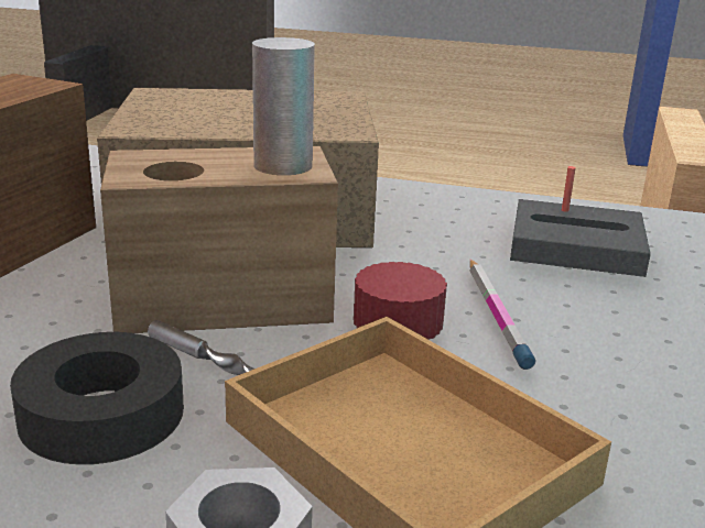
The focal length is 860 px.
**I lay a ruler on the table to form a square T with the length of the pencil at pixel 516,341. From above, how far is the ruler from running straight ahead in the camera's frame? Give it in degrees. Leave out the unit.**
84

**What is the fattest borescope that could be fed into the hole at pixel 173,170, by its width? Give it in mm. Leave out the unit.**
27

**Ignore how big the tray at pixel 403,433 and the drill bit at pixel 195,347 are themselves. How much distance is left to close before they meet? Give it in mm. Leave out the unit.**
8

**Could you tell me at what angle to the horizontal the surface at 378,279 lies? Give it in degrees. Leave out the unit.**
0

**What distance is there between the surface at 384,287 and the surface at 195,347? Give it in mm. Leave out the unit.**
91

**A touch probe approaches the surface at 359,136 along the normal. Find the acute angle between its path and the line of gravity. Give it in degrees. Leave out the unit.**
2

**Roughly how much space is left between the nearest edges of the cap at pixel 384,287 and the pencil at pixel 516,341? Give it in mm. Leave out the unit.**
24

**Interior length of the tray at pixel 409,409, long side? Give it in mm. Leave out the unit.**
109

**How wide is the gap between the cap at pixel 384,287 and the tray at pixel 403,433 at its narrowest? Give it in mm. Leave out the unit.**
9

